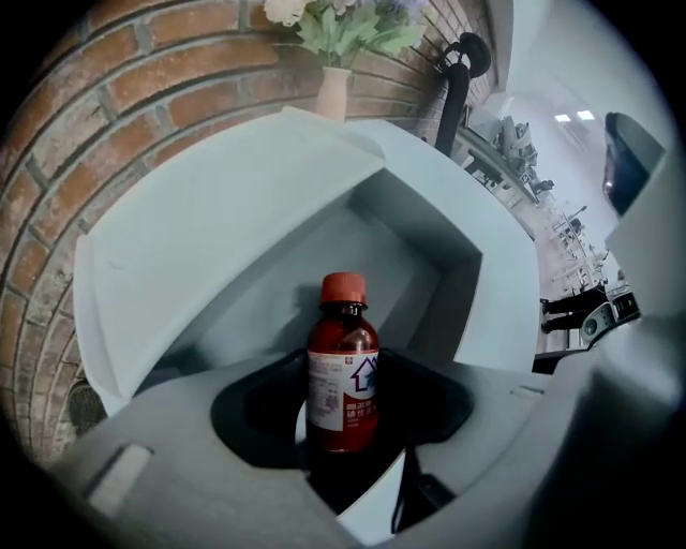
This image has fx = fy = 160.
What is the direct line distance between the open box at 434,253 and the small bottle at 343,365? Measure in metres.
Looks like 0.144m.
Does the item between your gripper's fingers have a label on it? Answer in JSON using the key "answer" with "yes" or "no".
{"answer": "yes"}
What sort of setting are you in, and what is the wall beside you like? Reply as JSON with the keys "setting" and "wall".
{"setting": "indoor room", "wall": "brick pattern"}
Give me the depth of the open box at 434,253. Measure in metres.
Somewhere near 0.158m.
Range to the small bottle at 343,365? Measure in metres.
It's about 0.078m away.
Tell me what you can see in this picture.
A gripper holds a small reddish-brown bottle with a red cap in front of an open white box with a grey interior, with a vase of flowers and a brick-patterned wall behind it.
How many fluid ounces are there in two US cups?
There are 16 US fluid ounces in two US cups.
Point 327,177 or point 363,264, farther from camera?
Point 363,264 is the farther one.
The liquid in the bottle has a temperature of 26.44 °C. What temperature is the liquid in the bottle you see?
The liquid in the bottle is at 26.44 °C.
